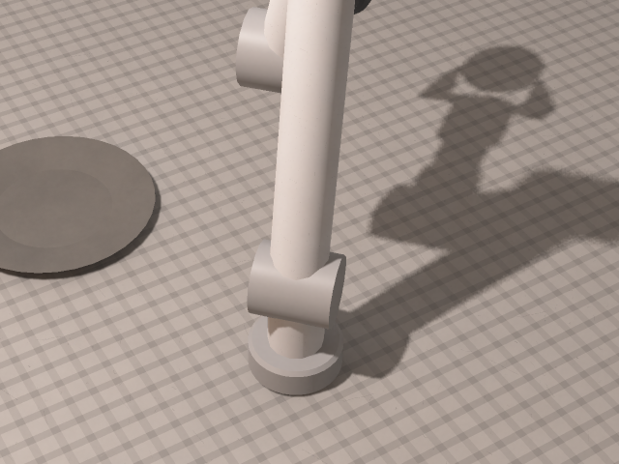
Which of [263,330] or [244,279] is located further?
[244,279]

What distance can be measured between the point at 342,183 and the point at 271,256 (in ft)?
1.05

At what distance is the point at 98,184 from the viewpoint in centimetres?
140.7

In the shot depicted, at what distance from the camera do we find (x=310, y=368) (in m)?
1.17

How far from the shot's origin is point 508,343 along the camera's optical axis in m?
1.25

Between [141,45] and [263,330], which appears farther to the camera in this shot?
[141,45]

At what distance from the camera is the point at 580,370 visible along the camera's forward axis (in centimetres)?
122.8

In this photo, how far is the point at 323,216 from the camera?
1086 millimetres

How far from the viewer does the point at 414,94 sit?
5.101 feet

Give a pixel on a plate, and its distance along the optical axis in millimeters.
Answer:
(69, 203), 1382 millimeters

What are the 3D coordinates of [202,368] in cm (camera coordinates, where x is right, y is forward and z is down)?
(-10.7, 121.6, 13.6)

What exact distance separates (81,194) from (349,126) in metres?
0.34

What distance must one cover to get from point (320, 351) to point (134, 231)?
0.905 ft

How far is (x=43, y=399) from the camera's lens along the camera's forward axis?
118.3 cm

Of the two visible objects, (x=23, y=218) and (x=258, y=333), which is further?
(x=23, y=218)

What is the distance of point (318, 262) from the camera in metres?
1.11

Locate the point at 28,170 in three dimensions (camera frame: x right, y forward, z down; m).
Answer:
(-0.327, 1.418, -0.071)

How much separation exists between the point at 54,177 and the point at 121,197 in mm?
90
